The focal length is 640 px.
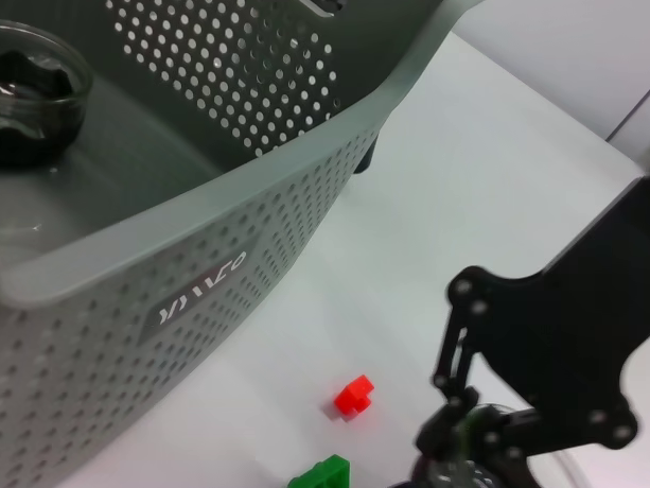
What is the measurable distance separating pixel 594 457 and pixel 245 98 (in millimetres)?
307

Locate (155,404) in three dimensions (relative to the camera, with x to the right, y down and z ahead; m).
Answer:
(-0.076, 0.072, 0.289)

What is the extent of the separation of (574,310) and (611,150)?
674mm

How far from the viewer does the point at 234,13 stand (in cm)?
37.9

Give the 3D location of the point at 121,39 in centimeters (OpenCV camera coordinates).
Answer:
(-13.1, -13.1, 41.7)

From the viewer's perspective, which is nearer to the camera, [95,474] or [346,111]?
[346,111]

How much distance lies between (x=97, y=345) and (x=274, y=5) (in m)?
0.252

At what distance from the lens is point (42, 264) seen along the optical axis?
125mm

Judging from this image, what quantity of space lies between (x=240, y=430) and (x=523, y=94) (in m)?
0.650

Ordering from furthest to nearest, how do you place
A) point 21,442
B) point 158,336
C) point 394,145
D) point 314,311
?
1. point 394,145
2. point 314,311
3. point 158,336
4. point 21,442

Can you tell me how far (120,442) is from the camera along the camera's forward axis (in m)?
0.275

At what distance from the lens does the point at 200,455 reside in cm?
28.7

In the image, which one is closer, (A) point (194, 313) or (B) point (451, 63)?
(A) point (194, 313)

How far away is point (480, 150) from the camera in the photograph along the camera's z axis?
2.116 ft

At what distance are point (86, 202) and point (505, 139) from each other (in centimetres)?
47.1

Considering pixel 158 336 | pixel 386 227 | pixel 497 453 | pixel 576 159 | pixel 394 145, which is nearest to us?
pixel 158 336

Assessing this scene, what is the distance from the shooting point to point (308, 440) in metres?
0.317

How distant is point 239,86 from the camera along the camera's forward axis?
1.295ft

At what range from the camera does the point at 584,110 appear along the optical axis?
2.798 ft

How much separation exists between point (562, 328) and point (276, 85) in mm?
231

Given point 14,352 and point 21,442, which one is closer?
point 14,352

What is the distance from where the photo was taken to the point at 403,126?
608mm

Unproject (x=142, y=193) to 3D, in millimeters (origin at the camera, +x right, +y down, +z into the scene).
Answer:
(-109, -30, 385)
